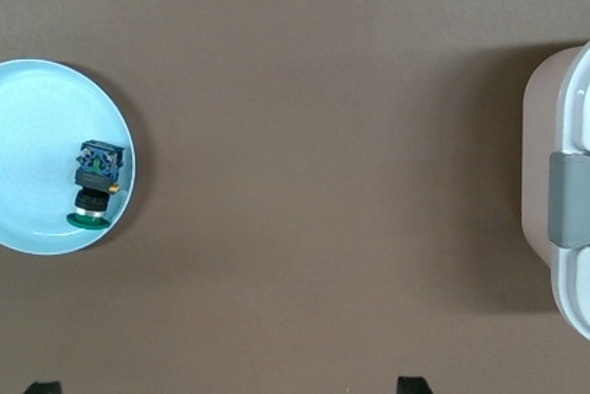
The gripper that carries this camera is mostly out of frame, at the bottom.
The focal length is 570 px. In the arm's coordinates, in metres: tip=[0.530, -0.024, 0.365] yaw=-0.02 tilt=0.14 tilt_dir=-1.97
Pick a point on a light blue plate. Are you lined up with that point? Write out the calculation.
Light blue plate: pixel (18, 125)
Going straight down, the gripper lands at: (278, 155)
Error right in the picture: about -0.246 m
Error up in the picture: about 0.032 m
Picture right, in the arm's axes = (cos(yaw), sin(yaw)) = (cos(-0.02), sin(-0.02)) = (1.000, -0.020)
Picture up, in the arm's axes = (-sin(yaw), cos(yaw)) = (0.020, 1.000)
Move = error right * picture right + error up * picture up = -0.246 * (1.000, -0.020) + 0.032 * (0.020, 1.000) = (-0.245, 0.037) m
Goal = tip + move = (0.530, -0.024) + (-0.245, 0.037) = (0.285, 0.013) m
Length of the move = sqrt((-0.245)^2 + 0.037^2) = 0.248 m
Lined up (within 0.02 m)? 0.248 >= 0.02, so no
